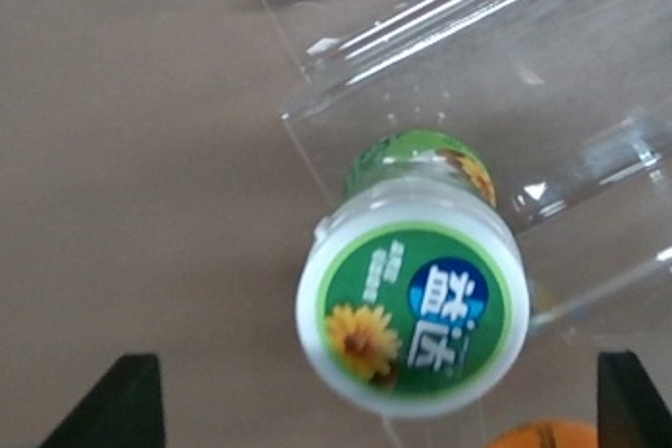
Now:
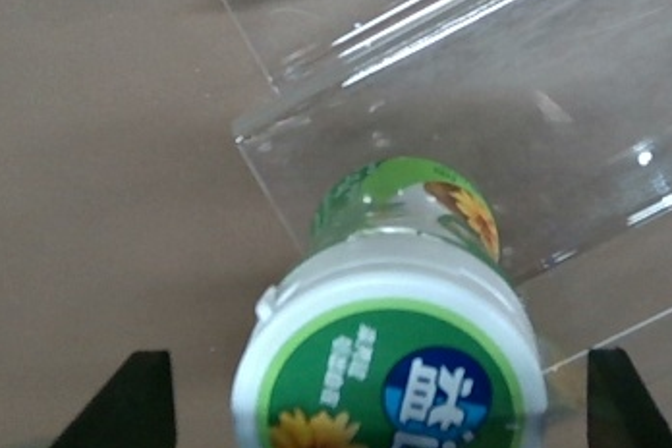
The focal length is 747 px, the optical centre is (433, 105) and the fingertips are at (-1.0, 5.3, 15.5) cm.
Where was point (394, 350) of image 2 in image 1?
[417, 259]
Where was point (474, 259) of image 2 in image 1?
[475, 199]
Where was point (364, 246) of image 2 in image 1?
[391, 188]
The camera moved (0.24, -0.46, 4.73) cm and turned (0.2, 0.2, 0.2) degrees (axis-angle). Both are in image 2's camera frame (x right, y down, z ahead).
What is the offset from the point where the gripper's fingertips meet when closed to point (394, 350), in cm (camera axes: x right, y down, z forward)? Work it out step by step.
Match in image 1: (417, 259)
Lens distortion: small
Corrected for the turn = (417, 259) rotated by (-0.2, -0.2, -0.2) degrees = (415, 262)
Parallax in y = 262 - 350 = -88 px
Pixels from centre = 262 - 105 = 157 px
Depth = (focal length * move down - pixels from centre * move ahead) / parallax = (747 * (-0.46) - 157 * 4.73) / (-88) = (-343.62 - 742.61) / (-88) = -1086.23 / (-88) = 12.3 cm
Right of the camera = (x - centre x) * depth / focal length = (394 - 433) * 12.3 / 747 = -0.6 cm
Down from the camera = (y - centre y) * depth / focal length = (350 - 105) * 12.3 / 747 = 4.0 cm
From the fingertips = (right, down, depth) - fingertips = (-0.6, 4.0, 12.3) - (-1.0, 5.3, 15.5) = (0.4, -1.3, -3.2) cm
Between the fingers? maybe
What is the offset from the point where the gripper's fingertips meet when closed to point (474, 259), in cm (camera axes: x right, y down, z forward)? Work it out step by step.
Match in image 1: (475, 199)
Lens distortion: small
Corrected for the turn = (475, 199) rotated by (-0.2, -0.2, -0.2) degrees = (473, 201)
Parallax in y = 201 - 259 = -58 px
Pixels from centre = 201 - 105 = 96 px
Depth = (focal length * move down - pixels from centre * move ahead) / parallax = (747 * (-0.46) - 96 * 4.73) / (-58) = (-343.62 - 454.08) / (-58) = -797.7 / (-58) = 13.8 cm
Right of the camera = (x - centre x) * depth / focal length = (474 - 433) * 13.8 / 747 = 0.8 cm
Down from the camera = (y - centre y) * depth / focal length = (259 - 105) * 13.8 / 747 = 2.8 cm
From the fingertips = (right, down, depth) - fingertips = (0.8, 2.8, 13.8) - (-1.0, 5.3, 15.5) = (1.8, -2.5, -1.7) cm
Between the fingers? no
